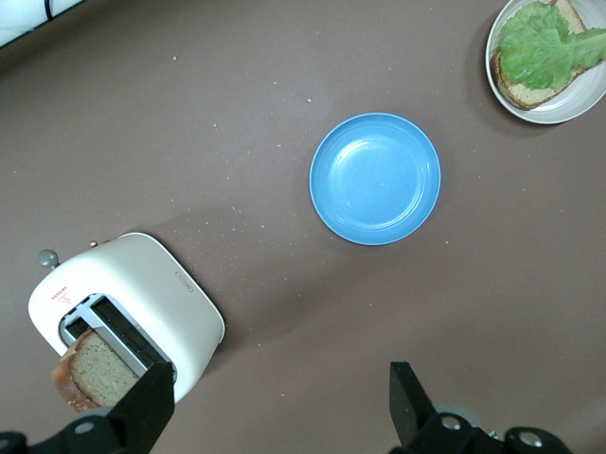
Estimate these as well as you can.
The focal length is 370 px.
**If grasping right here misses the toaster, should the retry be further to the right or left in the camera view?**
Left.

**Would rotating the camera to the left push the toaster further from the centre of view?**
No.

